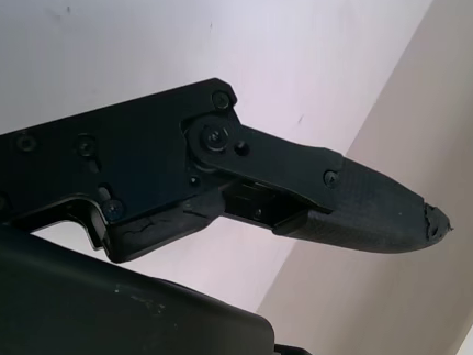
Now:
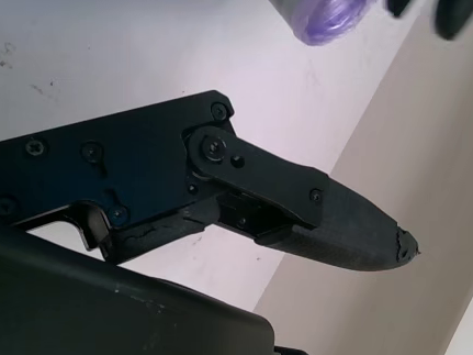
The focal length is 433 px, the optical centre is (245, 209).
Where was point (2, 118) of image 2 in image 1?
[16, 47]
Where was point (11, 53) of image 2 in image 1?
out of view
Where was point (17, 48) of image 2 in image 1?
out of view
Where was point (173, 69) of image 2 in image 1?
out of view
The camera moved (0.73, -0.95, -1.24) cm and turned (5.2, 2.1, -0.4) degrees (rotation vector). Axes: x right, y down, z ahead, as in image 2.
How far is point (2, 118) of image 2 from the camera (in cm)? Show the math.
Same point in image 1: (16, 47)
Lens distortion: small
With the camera's turn undone = (16, 47) rotated by (-5.2, -2.1, 0.4) degrees = (3, 86)
Disparity in y = 86 - 118 = -32 px
Pixels from centre = 86 - 209 = -123 px
Depth = (focal length · move down - pixels from centre · move ahead) / disparity = (433 · (-0.95) - (-123) · (-1.24)) / (-32) = (-411.35 - 152.52) / (-32) = -563.87 / (-32) = 17.6 cm
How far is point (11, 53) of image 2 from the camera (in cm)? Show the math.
Same point in image 1: out of view, so can't triangulate
Estimated depth ≈ 16.6 cm
